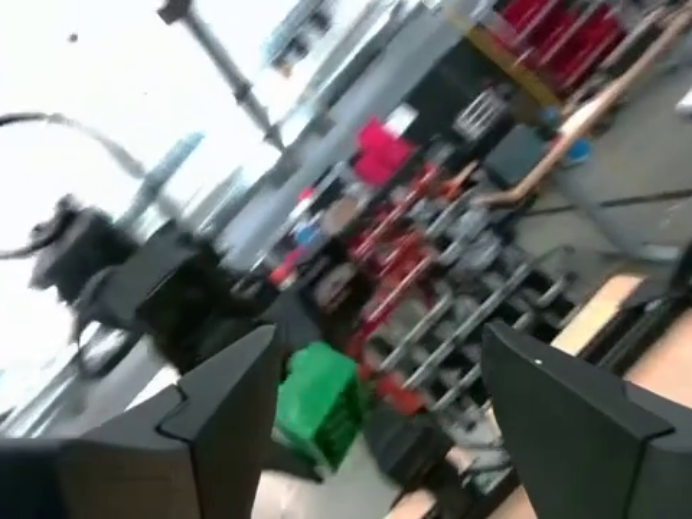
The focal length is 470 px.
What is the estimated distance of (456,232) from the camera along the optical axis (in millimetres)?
2172

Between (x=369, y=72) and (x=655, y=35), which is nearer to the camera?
(x=655, y=35)

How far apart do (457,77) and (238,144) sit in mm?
2161

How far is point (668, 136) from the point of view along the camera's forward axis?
3.212 m

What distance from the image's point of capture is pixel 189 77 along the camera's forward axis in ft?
10.953

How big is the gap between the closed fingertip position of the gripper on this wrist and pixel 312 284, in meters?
0.160

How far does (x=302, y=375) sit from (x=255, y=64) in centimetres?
420.1

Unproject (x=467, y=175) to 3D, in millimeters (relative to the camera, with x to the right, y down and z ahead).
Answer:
(625, -434, 2421)

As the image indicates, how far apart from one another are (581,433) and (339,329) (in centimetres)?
20.4

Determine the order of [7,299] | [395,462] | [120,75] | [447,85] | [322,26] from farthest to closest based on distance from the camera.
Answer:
[447,85] → [322,26] → [7,299] → [120,75] → [395,462]

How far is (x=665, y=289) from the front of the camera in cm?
57.1

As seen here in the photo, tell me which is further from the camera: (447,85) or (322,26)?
(447,85)

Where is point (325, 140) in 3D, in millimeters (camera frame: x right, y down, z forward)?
(-208, -1164, 4577)

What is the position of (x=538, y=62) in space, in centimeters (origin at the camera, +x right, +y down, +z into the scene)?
(169.3, -173.4, 414.2)

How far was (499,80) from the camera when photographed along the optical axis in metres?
4.373

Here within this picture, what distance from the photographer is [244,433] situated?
0.245 ft

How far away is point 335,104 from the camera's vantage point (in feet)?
14.993

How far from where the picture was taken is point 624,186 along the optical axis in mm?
3182

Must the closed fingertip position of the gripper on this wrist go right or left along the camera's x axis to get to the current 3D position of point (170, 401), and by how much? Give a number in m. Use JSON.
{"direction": "left", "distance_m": 0.033}

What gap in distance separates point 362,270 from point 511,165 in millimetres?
2038

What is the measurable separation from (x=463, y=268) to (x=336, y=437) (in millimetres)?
2146

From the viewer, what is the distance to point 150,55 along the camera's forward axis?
3.071 metres

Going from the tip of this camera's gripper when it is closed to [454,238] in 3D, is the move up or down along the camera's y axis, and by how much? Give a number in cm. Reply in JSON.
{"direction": "up", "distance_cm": 11.6}

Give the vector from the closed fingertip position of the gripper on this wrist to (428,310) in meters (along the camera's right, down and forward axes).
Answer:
(0.386, 0.226, 2.129)

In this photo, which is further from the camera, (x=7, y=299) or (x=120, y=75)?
(x=7, y=299)

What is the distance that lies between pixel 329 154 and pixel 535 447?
4.634 meters

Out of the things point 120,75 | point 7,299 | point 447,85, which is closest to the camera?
point 120,75
